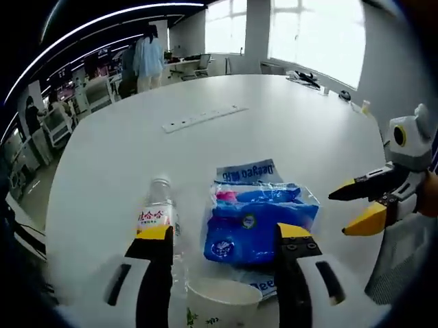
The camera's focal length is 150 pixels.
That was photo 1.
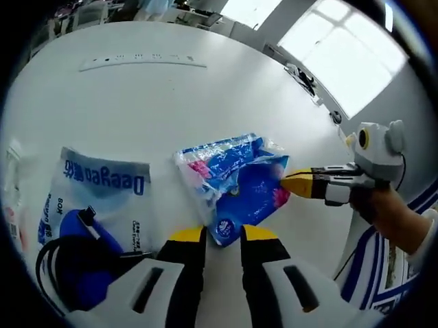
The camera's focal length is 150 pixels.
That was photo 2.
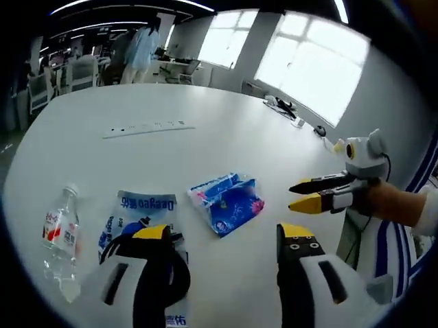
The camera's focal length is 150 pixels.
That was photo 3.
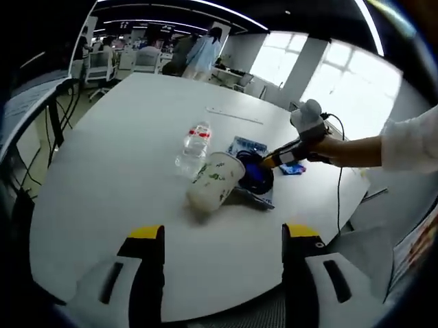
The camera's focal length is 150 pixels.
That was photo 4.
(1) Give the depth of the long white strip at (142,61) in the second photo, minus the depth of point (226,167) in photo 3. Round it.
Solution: -16 centimetres
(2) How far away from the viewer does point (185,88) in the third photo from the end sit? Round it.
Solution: 21 centimetres
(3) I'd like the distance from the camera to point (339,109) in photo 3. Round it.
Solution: 148 centimetres
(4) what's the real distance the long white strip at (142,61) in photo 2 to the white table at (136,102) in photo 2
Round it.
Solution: 14 centimetres
